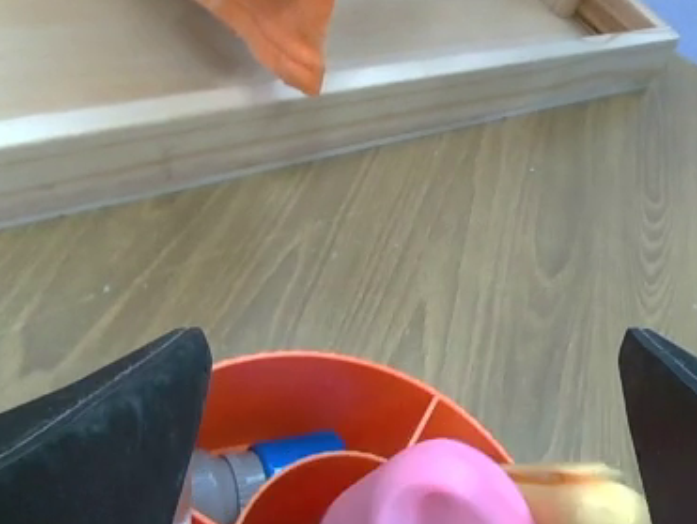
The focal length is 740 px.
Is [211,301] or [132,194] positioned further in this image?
[132,194]

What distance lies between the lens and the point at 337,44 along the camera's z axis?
1.694ft

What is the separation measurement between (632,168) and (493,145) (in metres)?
0.115

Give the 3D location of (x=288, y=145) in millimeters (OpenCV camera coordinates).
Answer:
(-33, -65, 419)

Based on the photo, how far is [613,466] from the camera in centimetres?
35.7

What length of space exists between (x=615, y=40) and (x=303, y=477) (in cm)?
45.7

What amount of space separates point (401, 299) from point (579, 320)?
0.109 m

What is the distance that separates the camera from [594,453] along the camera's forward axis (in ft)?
1.180

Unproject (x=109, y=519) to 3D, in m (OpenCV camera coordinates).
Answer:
(-0.034, 0.038, 0.113)

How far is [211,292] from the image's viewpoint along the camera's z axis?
0.366 metres

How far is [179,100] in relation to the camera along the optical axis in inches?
14.42

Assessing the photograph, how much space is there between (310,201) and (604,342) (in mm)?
186

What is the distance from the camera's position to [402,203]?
43.9 centimetres

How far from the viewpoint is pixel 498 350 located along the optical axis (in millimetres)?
386

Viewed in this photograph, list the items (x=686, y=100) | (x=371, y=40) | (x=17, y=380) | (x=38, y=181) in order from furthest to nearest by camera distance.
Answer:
1. (x=686, y=100)
2. (x=371, y=40)
3. (x=38, y=181)
4. (x=17, y=380)

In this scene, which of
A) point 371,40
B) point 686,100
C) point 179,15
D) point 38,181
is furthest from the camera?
point 686,100

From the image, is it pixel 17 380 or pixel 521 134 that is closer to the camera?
pixel 17 380

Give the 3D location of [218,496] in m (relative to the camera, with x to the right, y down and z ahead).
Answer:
(-0.040, 0.073, 0.238)

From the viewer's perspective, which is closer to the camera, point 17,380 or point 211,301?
point 17,380

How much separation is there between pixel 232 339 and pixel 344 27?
0.916ft

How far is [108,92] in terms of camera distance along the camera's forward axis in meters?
0.426

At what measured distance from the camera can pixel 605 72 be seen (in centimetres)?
55.3

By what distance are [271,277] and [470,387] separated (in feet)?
0.377
